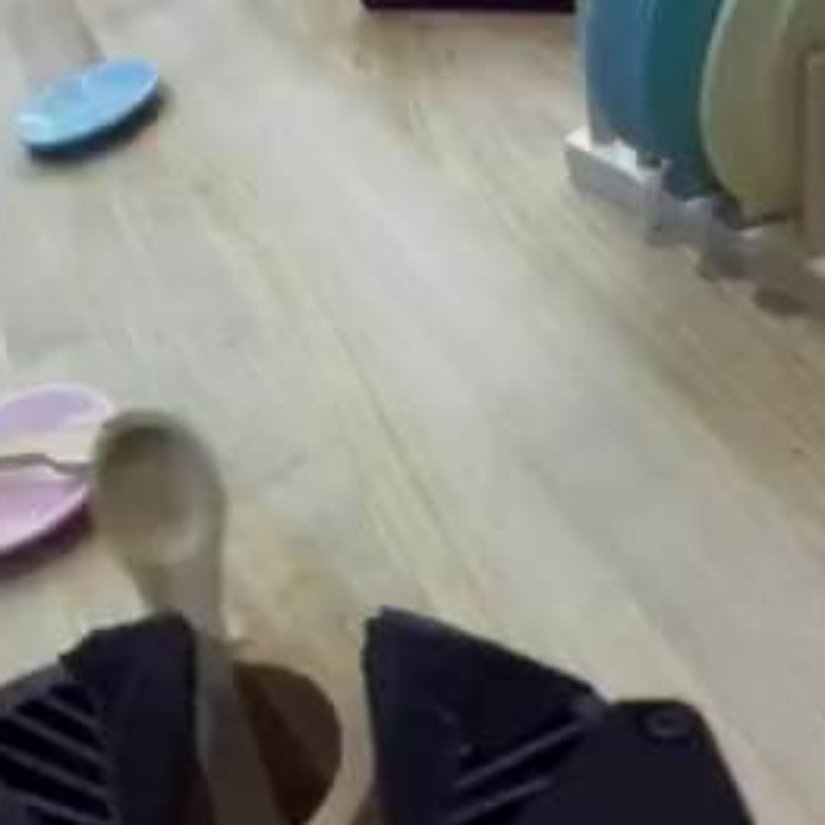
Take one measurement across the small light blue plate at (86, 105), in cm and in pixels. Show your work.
Actual span ~ 7.5 cm
Edge pixels: (22, 140), (157, 72)
Apparent span = sqrt((157 - 22)**2 + (140 - 72)**2) = 151 px
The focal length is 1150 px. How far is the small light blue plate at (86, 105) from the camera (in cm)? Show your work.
Distance = focal length * actual span / apparent span = 1150 * 7.5 / 151 = 57.1 cm
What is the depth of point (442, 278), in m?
0.389
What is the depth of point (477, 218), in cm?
40.8
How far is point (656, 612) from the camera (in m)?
0.270
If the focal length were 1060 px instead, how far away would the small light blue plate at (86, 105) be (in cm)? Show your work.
Distance = focal length * actual span / apparent span = 1060 * 7.5 / 151 = 52.6 cm
